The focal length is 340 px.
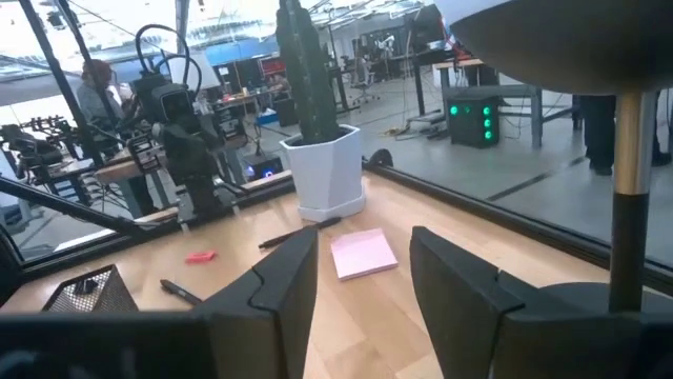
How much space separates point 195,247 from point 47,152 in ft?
5.958

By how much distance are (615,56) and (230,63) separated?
4.528 m

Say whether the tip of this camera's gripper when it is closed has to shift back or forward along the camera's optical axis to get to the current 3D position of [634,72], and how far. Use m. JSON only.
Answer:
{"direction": "forward", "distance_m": 0.035}

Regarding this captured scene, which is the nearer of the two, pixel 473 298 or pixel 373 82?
pixel 473 298

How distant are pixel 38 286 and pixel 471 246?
2.296ft

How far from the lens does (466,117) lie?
11.525ft

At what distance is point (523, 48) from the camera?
0.154 metres

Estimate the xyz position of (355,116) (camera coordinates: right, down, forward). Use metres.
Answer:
(0.262, -1.041, 4.767)

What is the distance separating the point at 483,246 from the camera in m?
0.414

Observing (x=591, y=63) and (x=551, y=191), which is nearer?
(x=591, y=63)

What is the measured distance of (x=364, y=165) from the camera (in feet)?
2.626

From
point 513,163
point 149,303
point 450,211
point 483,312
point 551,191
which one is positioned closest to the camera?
point 483,312

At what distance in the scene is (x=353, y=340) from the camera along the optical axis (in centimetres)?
31.9

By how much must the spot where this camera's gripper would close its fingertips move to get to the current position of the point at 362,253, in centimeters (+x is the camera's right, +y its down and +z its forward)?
(2.2, 6.1, 33.3)

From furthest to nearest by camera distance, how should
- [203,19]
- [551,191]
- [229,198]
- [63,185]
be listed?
[203,19] → [551,191] → [63,185] → [229,198]

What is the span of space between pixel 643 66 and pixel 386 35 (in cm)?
488.9

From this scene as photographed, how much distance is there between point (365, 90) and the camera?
15.509ft

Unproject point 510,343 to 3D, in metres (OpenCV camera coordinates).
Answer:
(0.028, 0.025, 0.056)

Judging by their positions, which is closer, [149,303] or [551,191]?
[149,303]

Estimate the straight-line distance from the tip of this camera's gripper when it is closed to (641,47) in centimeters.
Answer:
13.4

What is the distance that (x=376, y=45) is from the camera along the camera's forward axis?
4.579m

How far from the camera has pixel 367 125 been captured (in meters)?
4.519

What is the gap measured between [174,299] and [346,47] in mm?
4555

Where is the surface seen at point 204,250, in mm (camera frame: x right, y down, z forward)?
(-224, 99, 577)

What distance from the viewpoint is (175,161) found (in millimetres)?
635

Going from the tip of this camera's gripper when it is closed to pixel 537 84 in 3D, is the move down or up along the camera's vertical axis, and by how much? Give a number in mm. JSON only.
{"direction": "up", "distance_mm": 72}

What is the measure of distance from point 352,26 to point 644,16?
480.3cm
